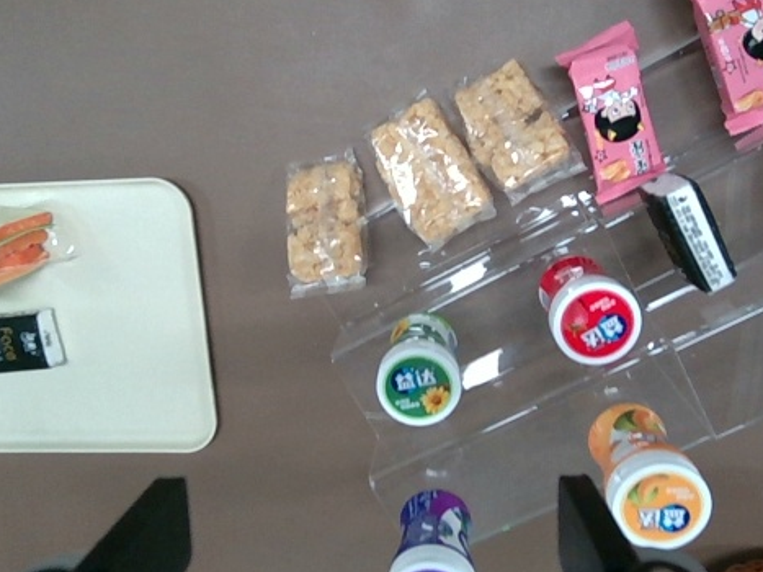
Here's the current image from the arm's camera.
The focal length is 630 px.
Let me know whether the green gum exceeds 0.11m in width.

No.

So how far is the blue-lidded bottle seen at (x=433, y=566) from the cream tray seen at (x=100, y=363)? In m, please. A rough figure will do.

0.41m.

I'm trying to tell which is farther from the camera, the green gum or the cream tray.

The cream tray.

